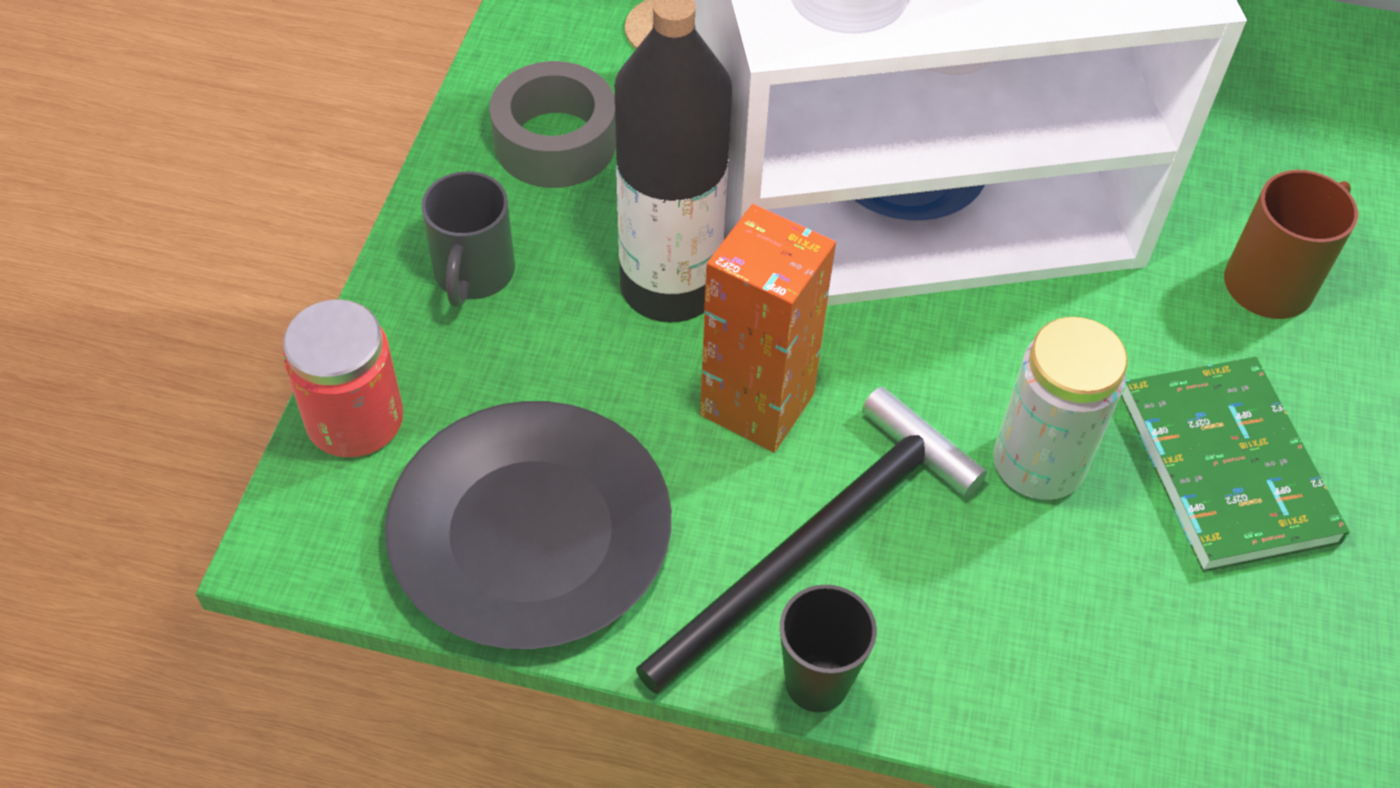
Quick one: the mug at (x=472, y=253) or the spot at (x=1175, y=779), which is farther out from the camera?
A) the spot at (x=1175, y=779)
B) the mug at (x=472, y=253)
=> B) the mug at (x=472, y=253)
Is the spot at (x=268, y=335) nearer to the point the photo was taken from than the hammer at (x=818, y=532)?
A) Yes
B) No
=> B) No
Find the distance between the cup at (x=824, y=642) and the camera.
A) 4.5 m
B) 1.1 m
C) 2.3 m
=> B) 1.1 m
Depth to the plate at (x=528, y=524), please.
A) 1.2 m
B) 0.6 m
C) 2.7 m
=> A) 1.2 m
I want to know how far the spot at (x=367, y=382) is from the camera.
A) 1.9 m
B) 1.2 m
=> B) 1.2 m
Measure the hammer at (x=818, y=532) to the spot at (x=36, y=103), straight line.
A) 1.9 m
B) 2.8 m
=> A) 1.9 m
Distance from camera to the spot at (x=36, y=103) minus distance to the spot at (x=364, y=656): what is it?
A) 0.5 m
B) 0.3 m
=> A) 0.5 m
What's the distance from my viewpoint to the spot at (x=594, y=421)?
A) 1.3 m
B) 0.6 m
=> A) 1.3 m
